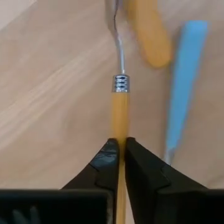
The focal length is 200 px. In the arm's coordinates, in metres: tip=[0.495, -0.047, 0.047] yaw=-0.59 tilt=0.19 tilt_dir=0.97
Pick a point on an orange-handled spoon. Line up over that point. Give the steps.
Orange-handled spoon: pixel (119, 118)
Going straight down, the gripper lands at: (112, 129)
Gap right in the image ≈ 0.000 m
Gap up in the image ≈ 0.018 m
Image right, in the arm's axes = (cos(yaw), sin(yaw)) = (cos(-0.59), sin(-0.59)) = (0.831, -0.556)
Image up, in the arm's axes = (-sin(yaw), cos(yaw)) = (0.556, 0.831)
Move = gap right × image right + gap up × image up = 0.000 × (0.831, -0.556) + 0.018 × (0.556, 0.831) = (0.010, 0.015) m
New position = tip + move = (0.495, -0.047) + (0.010, 0.015) = (0.505, -0.032) m
Distance to move = √(0.010² + 0.015²) = 0.018 m
Already lined up (within 0.02 m)? 0.018 < 0.02, so yes
